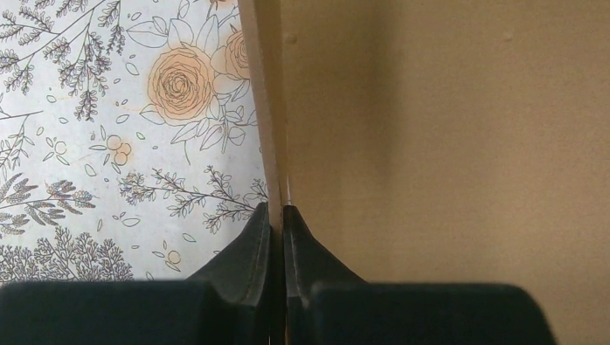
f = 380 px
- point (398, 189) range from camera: 16.8 cm
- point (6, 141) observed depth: 21.8 cm
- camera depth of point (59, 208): 21.3 cm
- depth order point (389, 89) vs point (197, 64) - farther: Point (197, 64)
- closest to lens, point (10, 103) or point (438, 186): Point (438, 186)
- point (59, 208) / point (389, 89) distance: 19.6 cm
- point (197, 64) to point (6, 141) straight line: 13.4 cm
